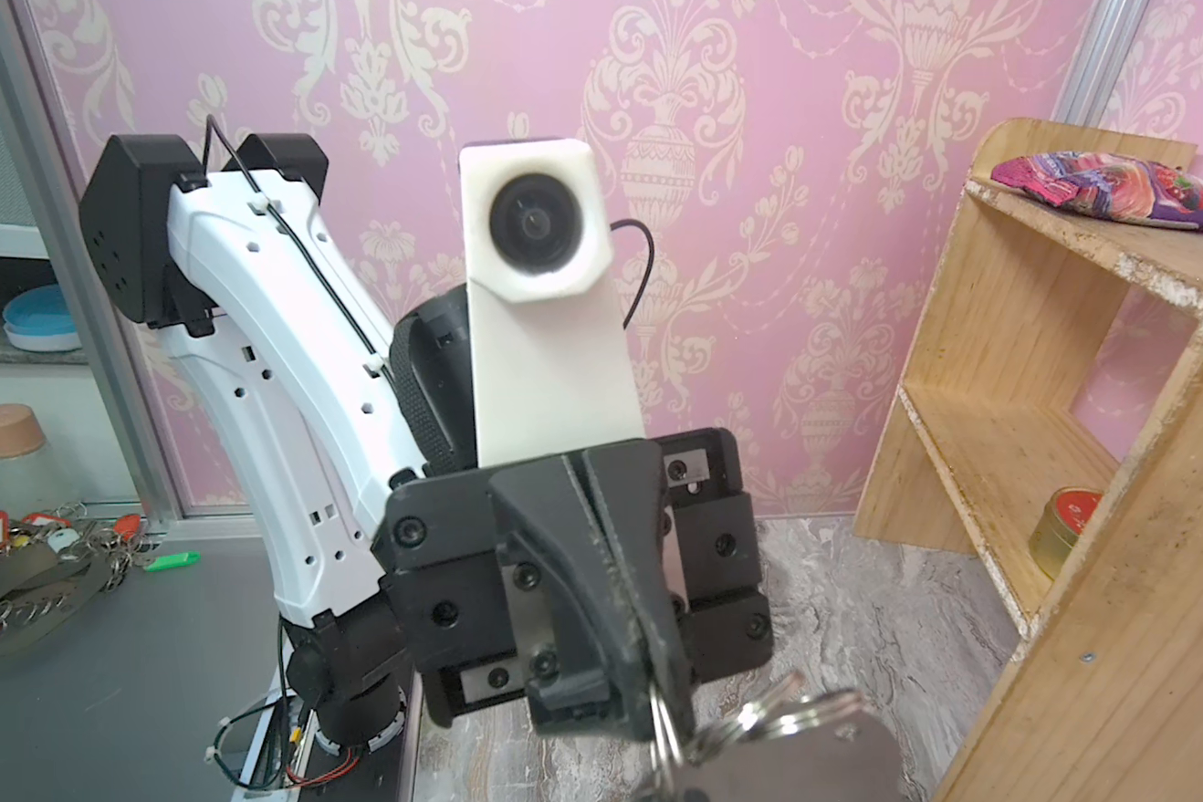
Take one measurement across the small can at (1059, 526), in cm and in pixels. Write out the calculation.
Actual size ~ 7.0 cm
Endpoints: (1037, 564), (1082, 488)
Apparent size = sqrt((1082 - 1037)**2 + (564 - 488)**2) = 88 px
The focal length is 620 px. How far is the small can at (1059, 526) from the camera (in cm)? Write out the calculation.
Distance = focal length * actual size / apparent size = 620 * 7.0 / 88 = 49.3 cm
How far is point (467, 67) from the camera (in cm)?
57.5
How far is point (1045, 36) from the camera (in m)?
0.67
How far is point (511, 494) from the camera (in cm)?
14.4
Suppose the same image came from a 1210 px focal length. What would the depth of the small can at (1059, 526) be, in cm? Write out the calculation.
Distance = focal length * actual size / apparent size = 1210 * 7.0 / 88 = 96.2 cm
